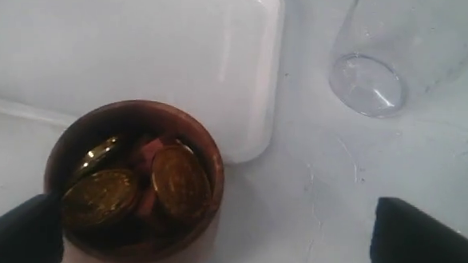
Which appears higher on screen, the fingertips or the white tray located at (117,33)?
the white tray located at (117,33)
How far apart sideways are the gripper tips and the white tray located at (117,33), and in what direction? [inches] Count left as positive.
+2.7
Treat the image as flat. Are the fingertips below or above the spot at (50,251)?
above
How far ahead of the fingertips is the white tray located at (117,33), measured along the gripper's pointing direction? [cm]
18.6
